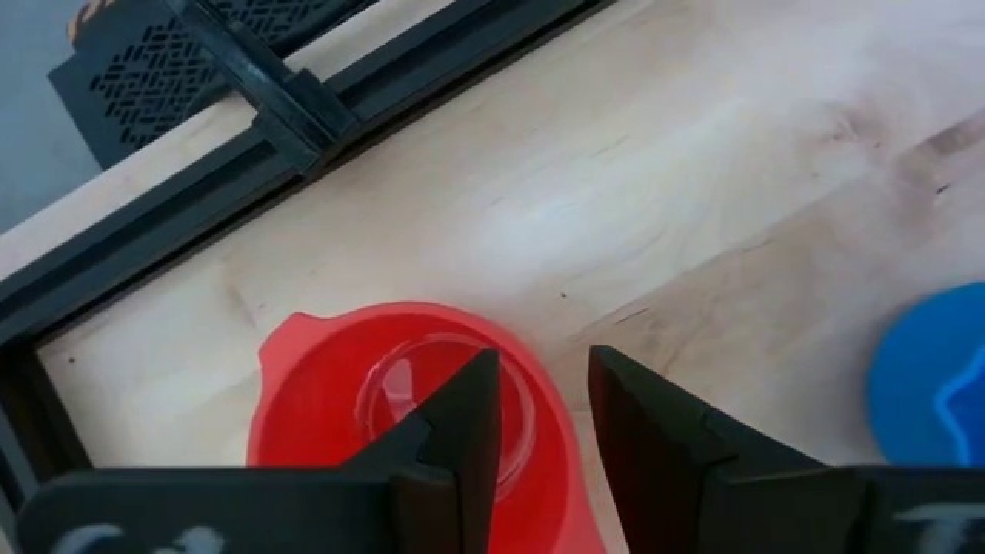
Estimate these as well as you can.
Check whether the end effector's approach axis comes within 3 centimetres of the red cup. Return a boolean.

false

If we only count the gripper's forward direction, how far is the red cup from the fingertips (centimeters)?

Around 3.9 centimetres forward.

